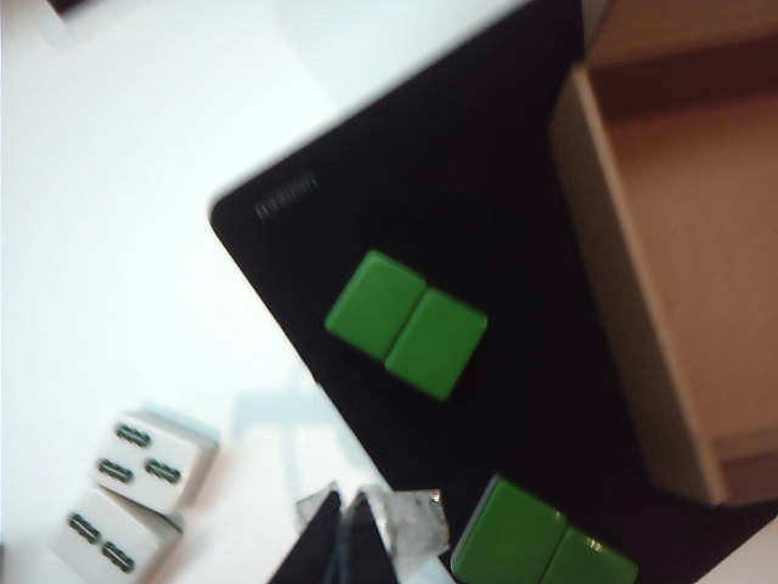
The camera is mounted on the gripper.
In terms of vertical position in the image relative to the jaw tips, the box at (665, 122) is further up.
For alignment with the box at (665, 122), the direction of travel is right.
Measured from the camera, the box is 29 cm away.
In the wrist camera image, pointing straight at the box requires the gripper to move up.
